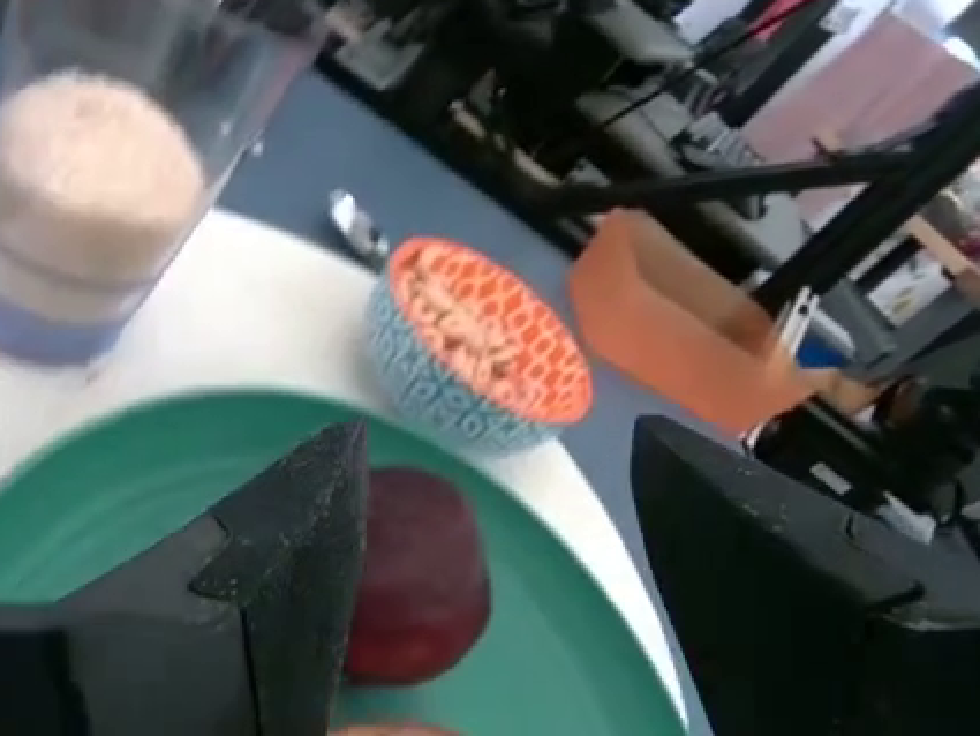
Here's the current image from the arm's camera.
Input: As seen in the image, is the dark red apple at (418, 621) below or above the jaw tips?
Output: The dark red apple at (418, 621) appears below the jaw tips in the image.
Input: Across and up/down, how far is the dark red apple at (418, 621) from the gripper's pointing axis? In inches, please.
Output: Shift 0.5 inches to the left and 3.8 inches down.
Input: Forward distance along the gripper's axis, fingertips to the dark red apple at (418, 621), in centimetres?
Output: 7.5 centimetres or so.
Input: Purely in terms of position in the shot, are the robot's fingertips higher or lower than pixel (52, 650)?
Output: The robot's fingertips are higher in the shot.
